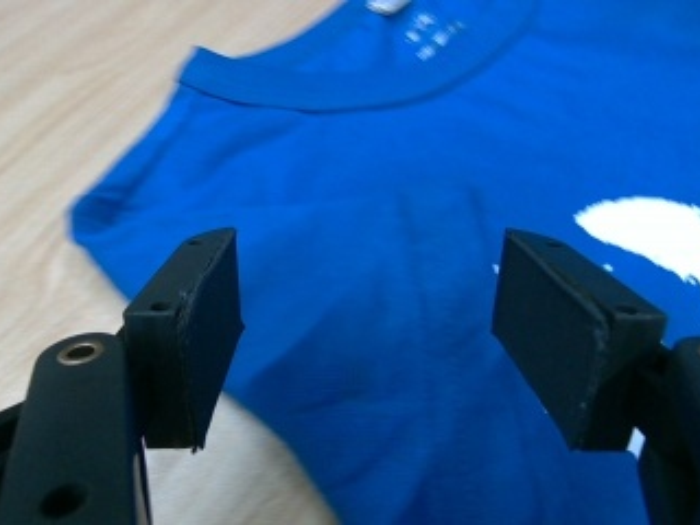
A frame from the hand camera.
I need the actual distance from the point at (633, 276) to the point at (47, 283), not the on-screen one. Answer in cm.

About 16.8 cm

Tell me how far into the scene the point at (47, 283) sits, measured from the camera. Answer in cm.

About 14.1 cm

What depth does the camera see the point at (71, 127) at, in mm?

About 172 mm

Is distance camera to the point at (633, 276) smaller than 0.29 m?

Yes

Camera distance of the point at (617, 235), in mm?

About 134 mm

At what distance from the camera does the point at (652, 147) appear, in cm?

About 14.7 cm

